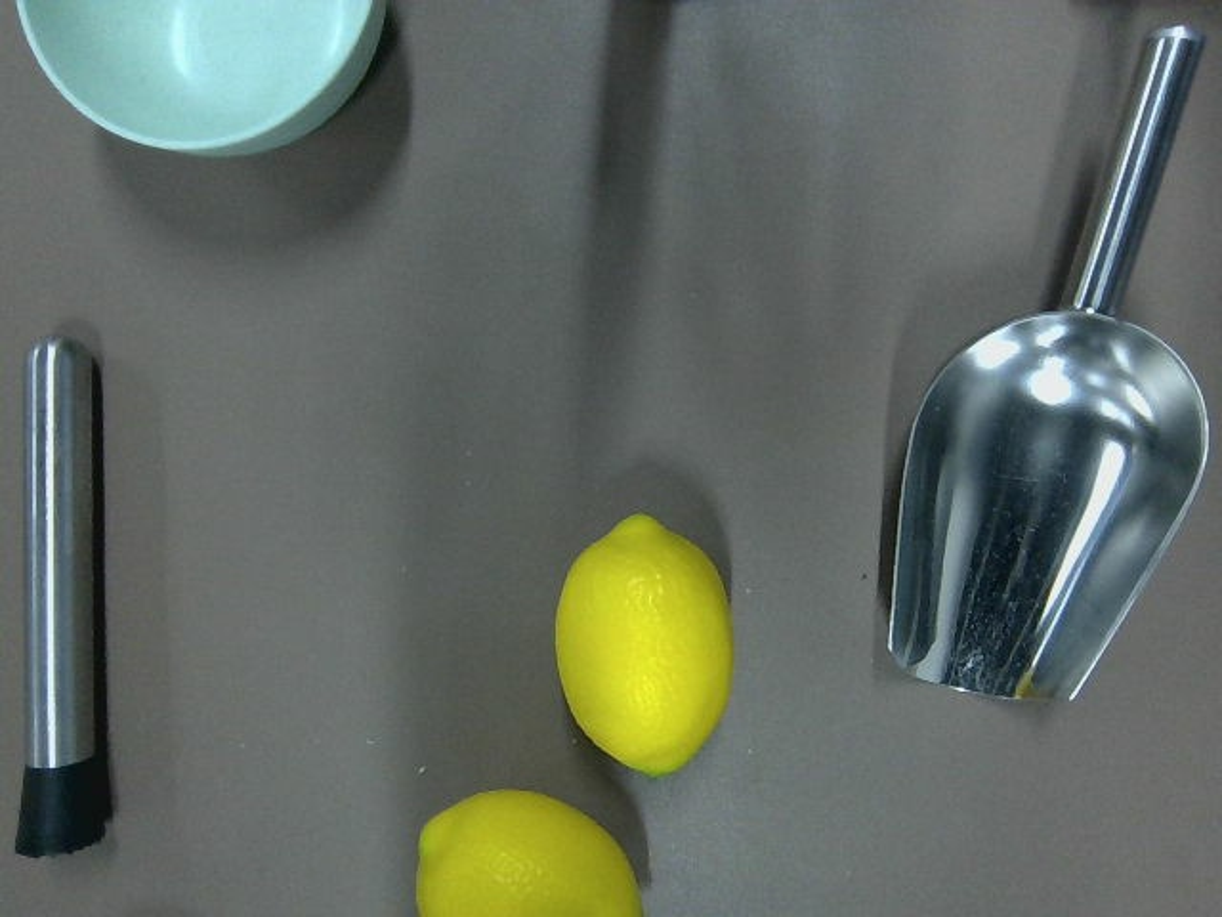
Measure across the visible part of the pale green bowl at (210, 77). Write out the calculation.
True size ≈ 10.9 cm
Opposite edges: (50, 77), (361, 77)
Apparent size = 361 − 50 = 311 px
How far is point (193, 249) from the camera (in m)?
0.369
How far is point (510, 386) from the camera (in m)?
0.359
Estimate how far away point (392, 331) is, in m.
0.362
